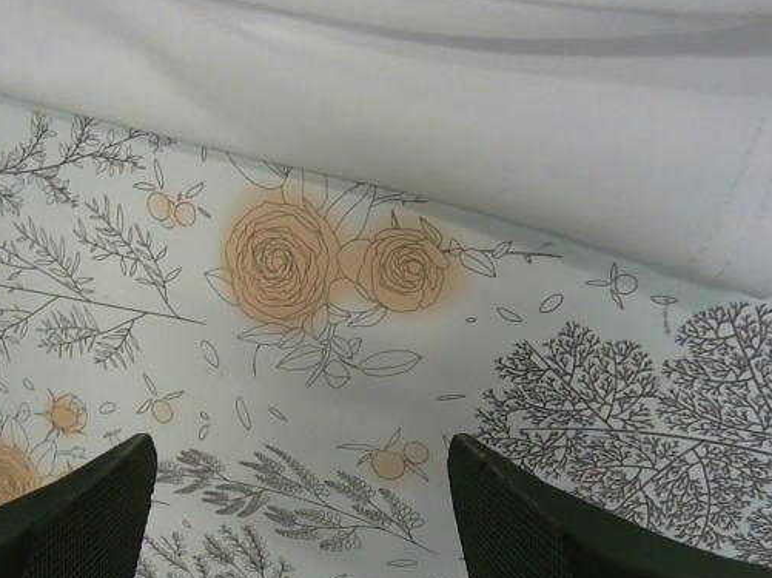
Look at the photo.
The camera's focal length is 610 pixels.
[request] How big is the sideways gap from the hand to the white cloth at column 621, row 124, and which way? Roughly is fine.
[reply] Right 8 cm
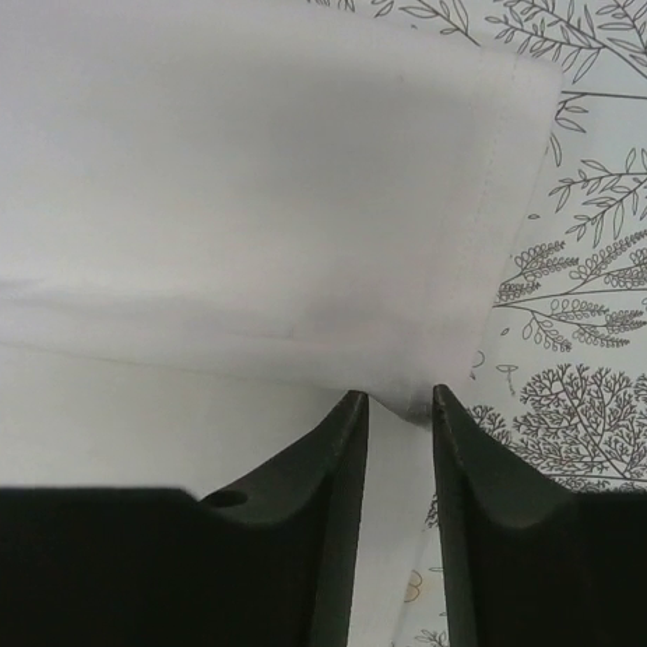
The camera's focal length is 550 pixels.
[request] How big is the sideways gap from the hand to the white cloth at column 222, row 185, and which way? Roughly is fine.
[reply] Left 5 cm
